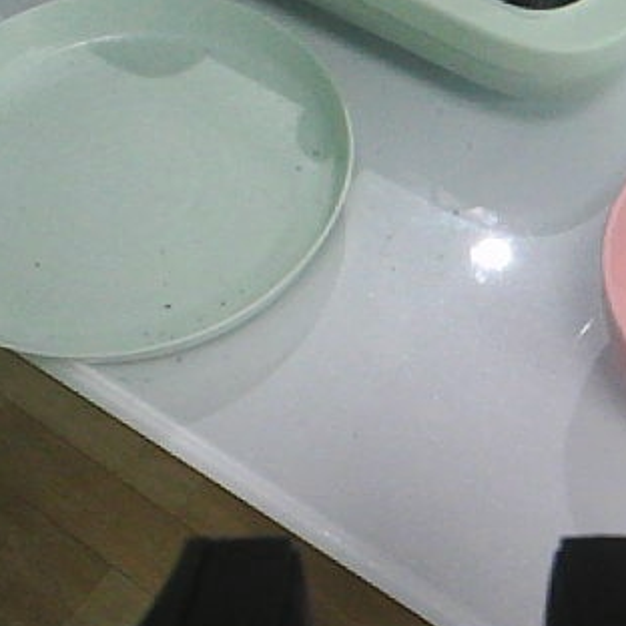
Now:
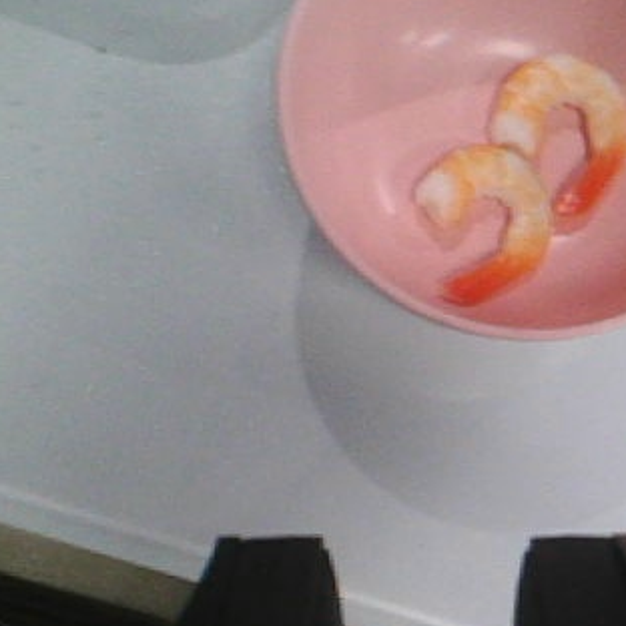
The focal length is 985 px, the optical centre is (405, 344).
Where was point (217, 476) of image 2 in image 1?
[480, 546]
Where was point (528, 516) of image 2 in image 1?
out of view
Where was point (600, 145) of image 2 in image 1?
out of view
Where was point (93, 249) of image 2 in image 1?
[419, 349]
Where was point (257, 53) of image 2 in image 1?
[573, 237]
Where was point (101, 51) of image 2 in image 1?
[456, 214]
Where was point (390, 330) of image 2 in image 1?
out of view
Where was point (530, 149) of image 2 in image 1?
out of view
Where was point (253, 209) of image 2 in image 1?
[549, 347]
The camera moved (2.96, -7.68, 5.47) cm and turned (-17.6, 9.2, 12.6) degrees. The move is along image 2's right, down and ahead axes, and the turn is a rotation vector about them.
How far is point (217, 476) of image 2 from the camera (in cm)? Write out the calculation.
Match in image 1: (480, 546)
Lens distortion: small
With the camera's turn undone = (480, 546) rotated by (17.6, -9.2, -12.6) degrees = (330, 239)
Shift in y = 239 - 476 = -237 px
Pixels from centre = 239 - 344 = -105 px
Depth = (focal length * move down - pixels from centre * move ahead) / shift = (985 * (-7.68) - (-105) * 5.47) / (-237) = (-7564.8 - (-574.35)) / (-237) = -6990.45 / (-237) = 29.5 cm
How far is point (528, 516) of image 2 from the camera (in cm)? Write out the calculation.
Match in image 1: out of view, so can't triangulate
Depth ≈ 30.2 cm
